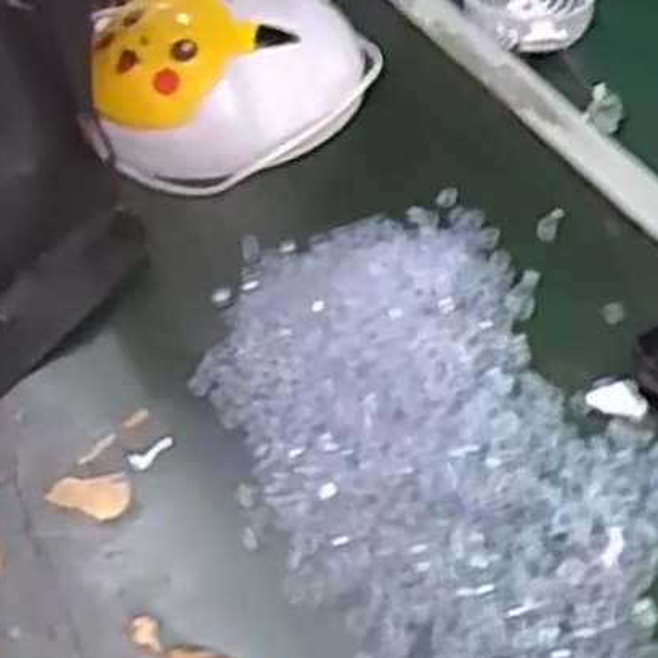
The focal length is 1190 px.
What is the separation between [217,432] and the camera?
53.5 centimetres

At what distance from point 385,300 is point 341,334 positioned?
0.03m

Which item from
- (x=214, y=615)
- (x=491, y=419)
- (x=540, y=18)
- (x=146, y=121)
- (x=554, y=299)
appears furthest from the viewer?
(x=540, y=18)

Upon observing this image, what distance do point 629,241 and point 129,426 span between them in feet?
0.89

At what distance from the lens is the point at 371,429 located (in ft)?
1.71

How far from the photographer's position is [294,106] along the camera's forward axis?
2.124 ft

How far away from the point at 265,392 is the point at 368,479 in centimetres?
6.6

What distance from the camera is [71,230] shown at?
59.7 centimetres

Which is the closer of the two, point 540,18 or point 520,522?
point 520,522

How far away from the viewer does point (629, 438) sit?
0.52 m

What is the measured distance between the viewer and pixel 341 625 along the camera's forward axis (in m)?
0.47

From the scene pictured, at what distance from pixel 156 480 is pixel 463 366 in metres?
0.14

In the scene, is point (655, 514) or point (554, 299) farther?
point (554, 299)

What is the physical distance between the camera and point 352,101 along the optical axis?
2.212 feet

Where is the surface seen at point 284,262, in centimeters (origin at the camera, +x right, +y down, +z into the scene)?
(-2.2, -3.4, 60.0)

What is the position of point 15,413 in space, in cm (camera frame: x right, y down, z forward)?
(-14.1, 3.7, 54.4)

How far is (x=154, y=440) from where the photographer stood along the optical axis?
53.1cm

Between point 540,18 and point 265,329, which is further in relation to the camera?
point 540,18

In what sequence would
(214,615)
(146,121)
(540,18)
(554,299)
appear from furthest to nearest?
(540,18)
(146,121)
(554,299)
(214,615)

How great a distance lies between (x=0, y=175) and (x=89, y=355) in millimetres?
99

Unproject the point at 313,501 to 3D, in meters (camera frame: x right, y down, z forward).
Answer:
(-0.006, 0.069, 0.498)

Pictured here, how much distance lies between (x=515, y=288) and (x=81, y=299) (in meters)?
0.21

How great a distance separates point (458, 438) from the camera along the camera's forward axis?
515mm
